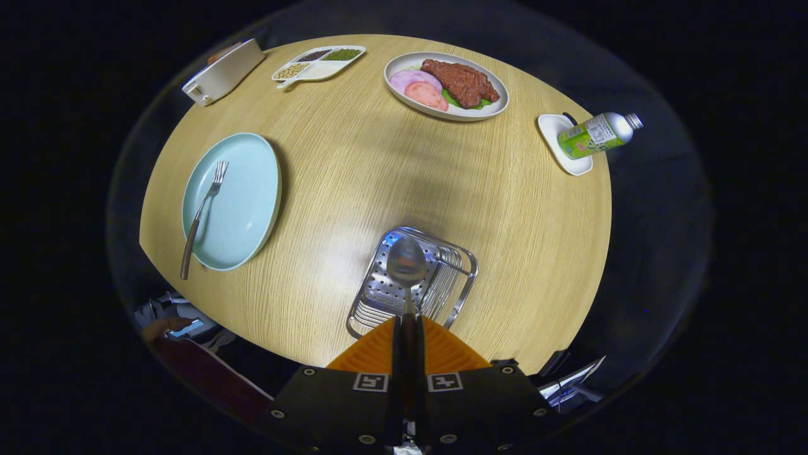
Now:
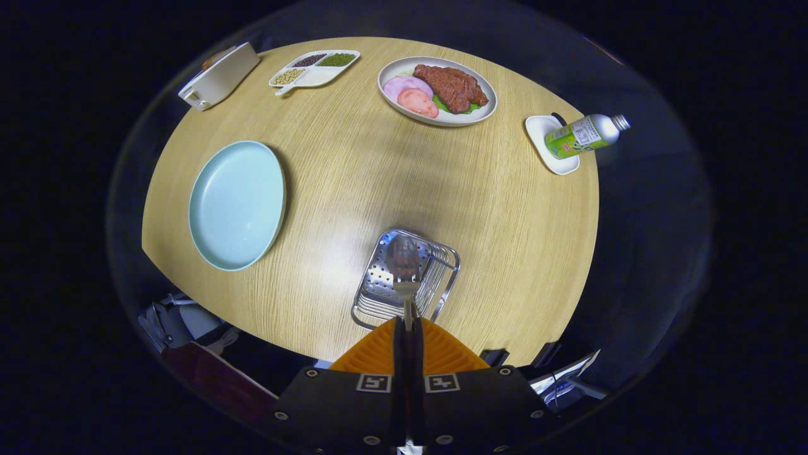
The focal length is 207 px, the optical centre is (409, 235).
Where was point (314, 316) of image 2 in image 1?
[308, 323]
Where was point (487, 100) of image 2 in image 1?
[498, 96]
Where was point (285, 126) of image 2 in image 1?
[285, 118]
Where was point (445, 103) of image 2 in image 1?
[455, 97]
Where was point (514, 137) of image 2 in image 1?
[527, 135]
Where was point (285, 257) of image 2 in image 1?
[279, 257]
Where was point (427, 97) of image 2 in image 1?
[435, 91]
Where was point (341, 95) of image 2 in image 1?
[346, 88]
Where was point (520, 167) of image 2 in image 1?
[534, 165]
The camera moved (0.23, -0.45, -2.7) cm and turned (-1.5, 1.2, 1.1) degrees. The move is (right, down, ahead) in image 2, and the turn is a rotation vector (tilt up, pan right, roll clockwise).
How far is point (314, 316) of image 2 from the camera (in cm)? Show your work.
Match in image 1: (308, 323)
Lens distortion: too large to triangulate
Estimated depth ≈ 24.8 cm
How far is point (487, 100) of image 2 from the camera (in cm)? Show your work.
Match in image 1: (498, 96)
Lens distortion: too large to triangulate
Estimated depth ≈ 26.0 cm
